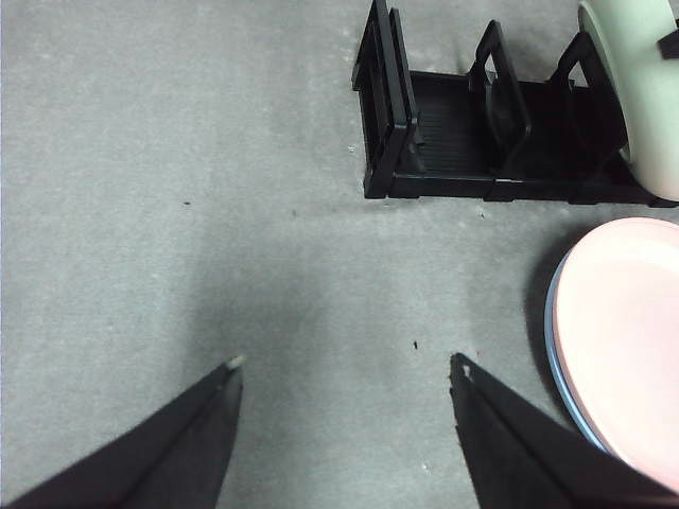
Can you see a grey tabletop? Answer yes or no.
Yes.
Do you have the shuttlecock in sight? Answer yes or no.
No.
